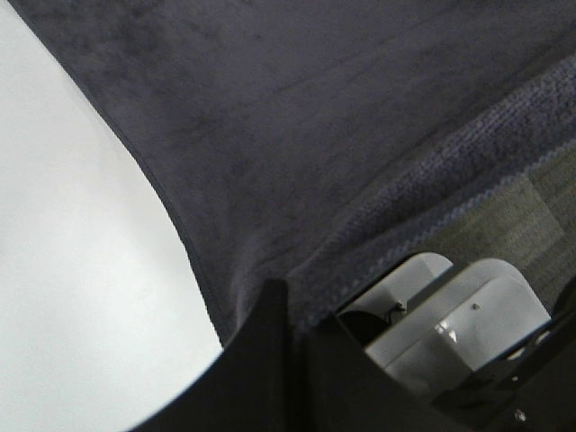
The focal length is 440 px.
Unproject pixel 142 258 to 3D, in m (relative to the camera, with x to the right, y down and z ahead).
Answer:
(-0.118, 0.051, 0.365)

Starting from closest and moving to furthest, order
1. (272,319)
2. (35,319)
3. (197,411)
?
(197,411) < (272,319) < (35,319)

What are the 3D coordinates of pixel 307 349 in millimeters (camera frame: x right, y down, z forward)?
(4, 29, 84)

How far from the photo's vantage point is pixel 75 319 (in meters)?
0.351

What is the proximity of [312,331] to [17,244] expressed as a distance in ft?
1.103

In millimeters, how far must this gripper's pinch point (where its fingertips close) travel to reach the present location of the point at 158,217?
272

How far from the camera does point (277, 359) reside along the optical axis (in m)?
0.079

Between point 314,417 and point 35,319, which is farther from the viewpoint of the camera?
point 35,319

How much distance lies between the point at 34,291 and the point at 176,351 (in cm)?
12.0

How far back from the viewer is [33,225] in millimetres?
352

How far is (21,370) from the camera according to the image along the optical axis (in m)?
0.341

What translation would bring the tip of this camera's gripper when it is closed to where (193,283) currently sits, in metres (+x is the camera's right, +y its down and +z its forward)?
(-0.077, 0.041, 0.250)

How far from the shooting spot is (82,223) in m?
0.359

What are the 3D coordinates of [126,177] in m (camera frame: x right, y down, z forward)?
(-0.132, -0.015, 0.368)

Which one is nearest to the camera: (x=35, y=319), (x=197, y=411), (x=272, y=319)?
(x=197, y=411)

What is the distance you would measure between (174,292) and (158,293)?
0.012 meters

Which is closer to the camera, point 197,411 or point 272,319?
point 197,411

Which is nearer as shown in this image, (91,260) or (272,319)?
(272,319)

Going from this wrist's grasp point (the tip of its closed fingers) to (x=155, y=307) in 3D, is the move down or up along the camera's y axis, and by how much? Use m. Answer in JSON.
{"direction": "down", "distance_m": 0.059}

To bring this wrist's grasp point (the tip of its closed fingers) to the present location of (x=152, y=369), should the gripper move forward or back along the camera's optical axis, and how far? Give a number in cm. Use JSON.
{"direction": "forward", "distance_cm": 23.9}

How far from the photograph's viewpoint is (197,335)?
0.368 metres

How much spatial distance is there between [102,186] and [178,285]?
0.102m

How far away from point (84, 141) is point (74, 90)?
1.71 inches

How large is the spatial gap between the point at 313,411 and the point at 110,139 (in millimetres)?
347

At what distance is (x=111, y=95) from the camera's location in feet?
1.191

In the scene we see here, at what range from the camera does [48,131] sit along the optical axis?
0.360 metres

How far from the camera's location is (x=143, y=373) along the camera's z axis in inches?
14.08
